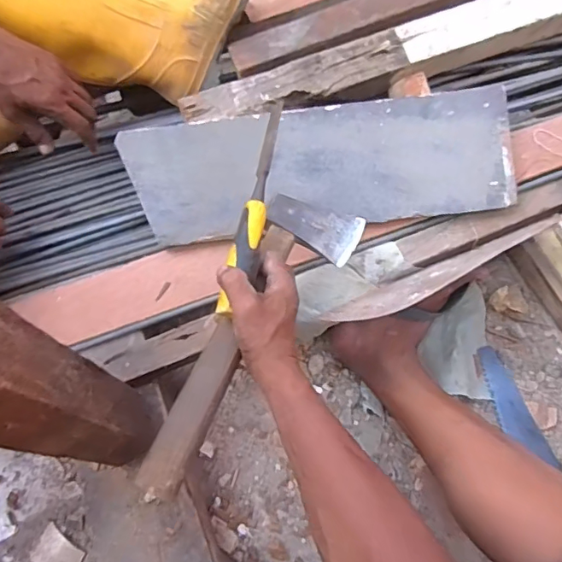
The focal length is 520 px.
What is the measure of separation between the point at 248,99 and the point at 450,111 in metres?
0.264

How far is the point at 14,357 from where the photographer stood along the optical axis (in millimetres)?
324

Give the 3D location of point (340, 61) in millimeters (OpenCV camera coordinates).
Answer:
(81, -297, 690)

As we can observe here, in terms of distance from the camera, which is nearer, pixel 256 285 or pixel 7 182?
pixel 256 285

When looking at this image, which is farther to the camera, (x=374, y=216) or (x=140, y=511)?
(x=374, y=216)

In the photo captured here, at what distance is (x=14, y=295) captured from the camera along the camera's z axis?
2.166ft

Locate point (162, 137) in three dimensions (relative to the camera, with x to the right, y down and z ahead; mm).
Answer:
(-149, -181, 648)

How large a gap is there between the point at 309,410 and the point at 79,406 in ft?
0.600

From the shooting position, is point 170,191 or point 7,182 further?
point 7,182

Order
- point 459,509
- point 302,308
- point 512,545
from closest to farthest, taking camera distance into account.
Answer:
point 512,545, point 459,509, point 302,308

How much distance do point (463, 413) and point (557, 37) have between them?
0.575 meters

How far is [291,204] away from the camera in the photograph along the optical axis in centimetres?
58.0

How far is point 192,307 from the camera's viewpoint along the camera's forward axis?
658 millimetres

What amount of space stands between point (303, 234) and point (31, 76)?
366 mm

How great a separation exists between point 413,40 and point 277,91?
20.2 cm

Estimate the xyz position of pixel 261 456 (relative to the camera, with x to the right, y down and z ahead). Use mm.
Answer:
(-24, 226, 678)

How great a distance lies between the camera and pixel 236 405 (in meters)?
0.701

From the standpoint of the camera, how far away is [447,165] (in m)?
0.651

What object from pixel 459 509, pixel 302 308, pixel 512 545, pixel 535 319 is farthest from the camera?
pixel 535 319

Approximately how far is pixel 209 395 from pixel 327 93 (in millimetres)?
427

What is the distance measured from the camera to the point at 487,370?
2.291 ft

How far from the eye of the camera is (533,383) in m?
0.690

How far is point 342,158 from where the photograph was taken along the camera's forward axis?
2.154ft
